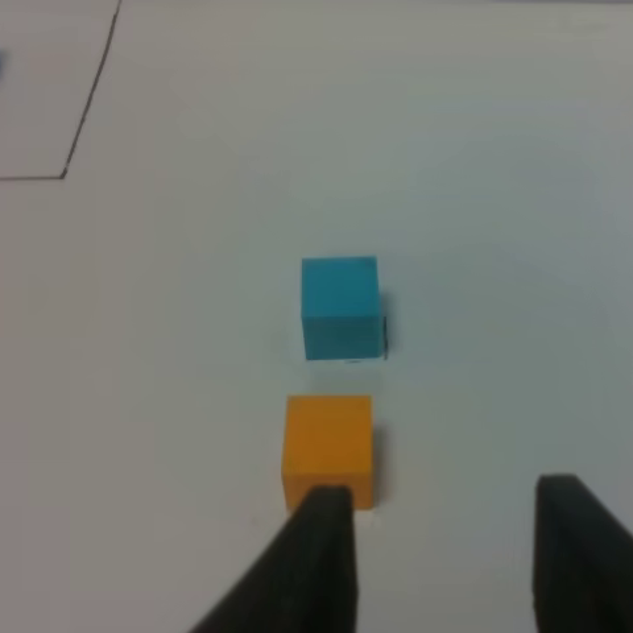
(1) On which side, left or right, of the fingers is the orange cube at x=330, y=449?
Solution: Horizontally, the orange cube at x=330, y=449 is offset from the gripper to the left.
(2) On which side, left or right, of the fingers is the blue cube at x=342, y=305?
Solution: Horizontally, the blue cube at x=342, y=305 is offset from the gripper to the left.
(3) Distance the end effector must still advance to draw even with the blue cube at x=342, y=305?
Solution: Ignoring sideways offset, the blue cube at x=342, y=305 is ahead of the fingertips along the tool axis by 10.9 inches.
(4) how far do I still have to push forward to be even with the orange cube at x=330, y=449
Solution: In the gripper's forward direction, the gap from the tips to the orange cube at x=330, y=449 measures 8.1 inches.
